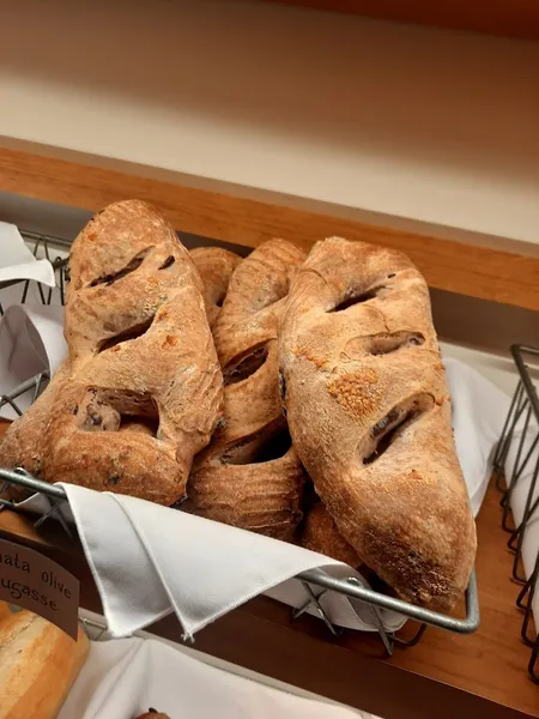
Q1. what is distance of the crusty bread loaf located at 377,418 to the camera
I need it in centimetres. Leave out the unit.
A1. 82.4

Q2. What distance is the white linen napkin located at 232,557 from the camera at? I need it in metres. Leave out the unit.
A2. 0.761

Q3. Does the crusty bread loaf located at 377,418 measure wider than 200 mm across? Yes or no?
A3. No.

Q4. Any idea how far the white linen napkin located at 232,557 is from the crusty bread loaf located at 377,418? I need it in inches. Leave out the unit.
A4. 6.1

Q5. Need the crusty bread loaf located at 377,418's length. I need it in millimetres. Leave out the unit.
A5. 282

